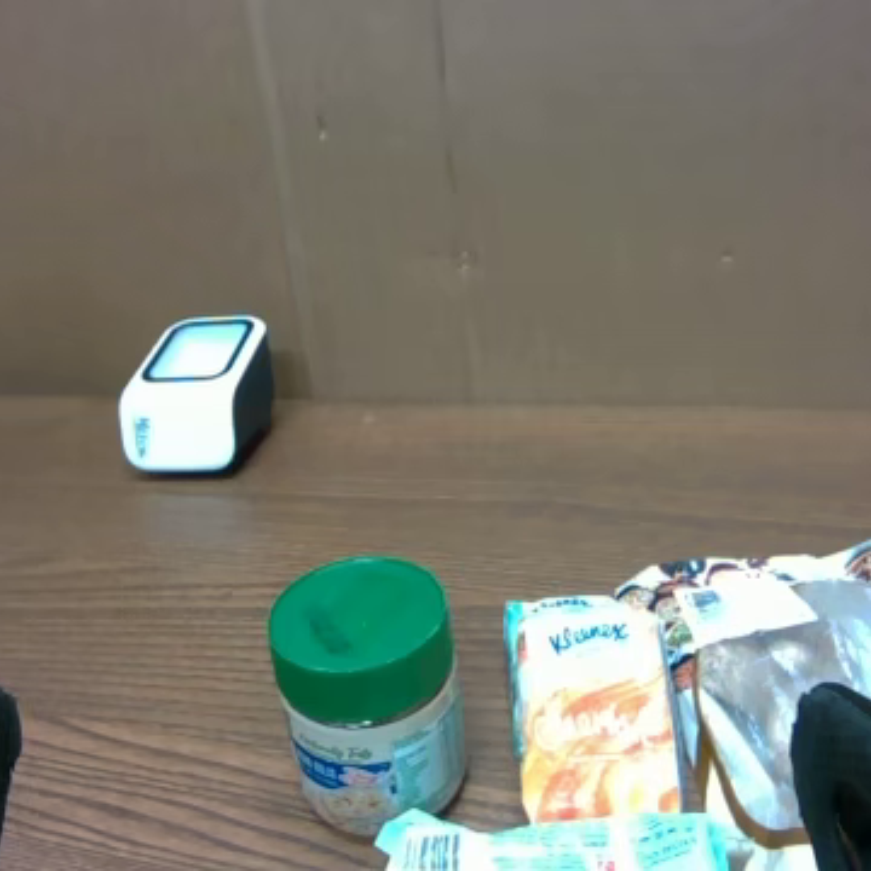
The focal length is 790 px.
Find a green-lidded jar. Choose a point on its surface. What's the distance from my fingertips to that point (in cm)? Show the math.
Where the fingertips would meet: pixel (417, 720), depth ≈ 9.5 cm
Green-lidded jar: pixel (359, 618), depth ≈ 27.6 cm
Ahead = object depth − fingertip depth = 27.6 − 9.5 = 18.1 cm
Right of the fingertips ≈ -2.1 cm
Down from the fingertips ≈ 3.1 cm
Total distance = √(ahead² + right² + down²) = √(18.1² + (-2.1)² + 3.1²) = 18.5 cm
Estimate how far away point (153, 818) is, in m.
0.309
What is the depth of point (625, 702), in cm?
27.5
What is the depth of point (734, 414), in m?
0.578
